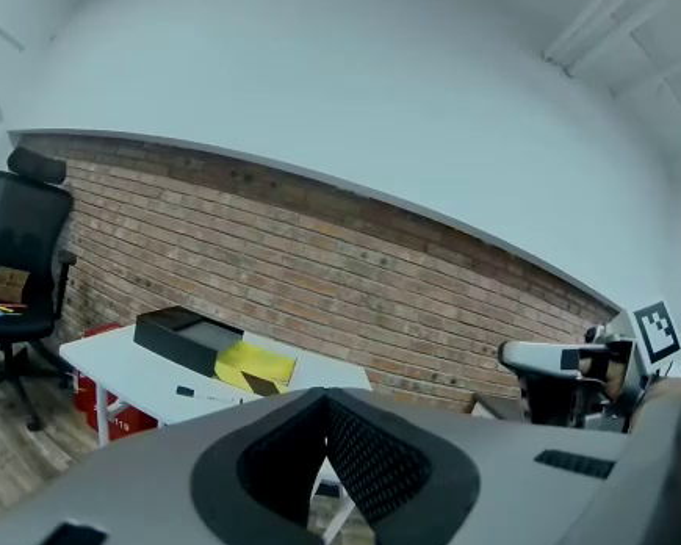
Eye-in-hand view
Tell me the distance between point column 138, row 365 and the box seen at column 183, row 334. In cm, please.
14.7 centimeters
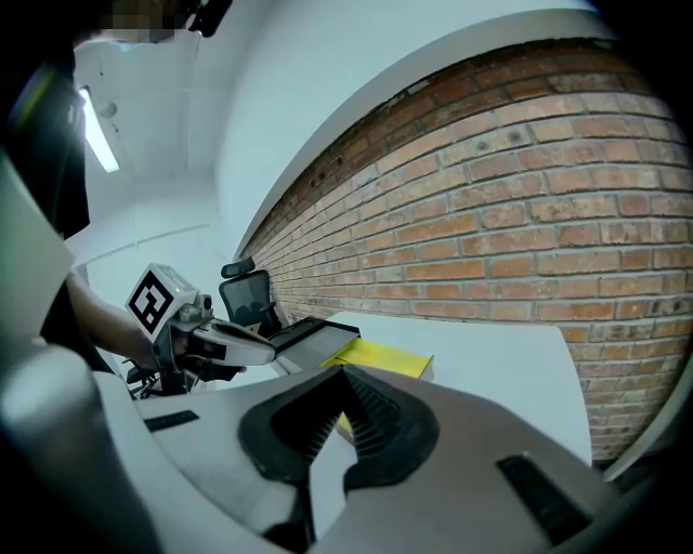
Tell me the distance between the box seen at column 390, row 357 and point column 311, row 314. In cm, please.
80.0 centimeters
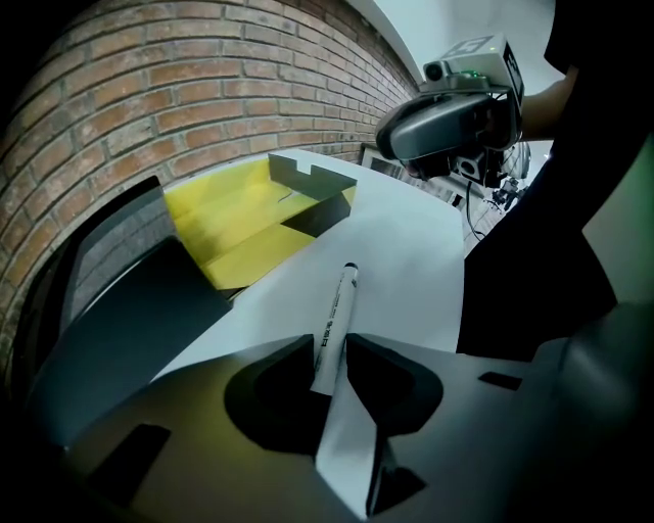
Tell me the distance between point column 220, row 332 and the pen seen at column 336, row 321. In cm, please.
9.3 centimeters
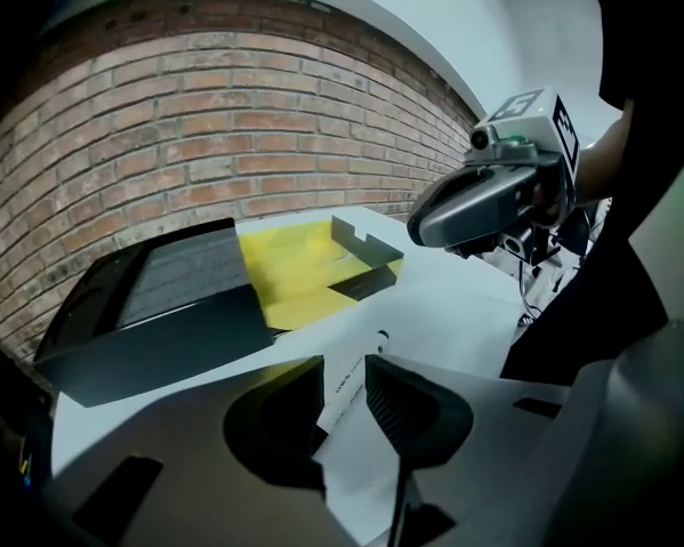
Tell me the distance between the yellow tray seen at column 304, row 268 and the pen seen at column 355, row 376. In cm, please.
17.8 centimeters
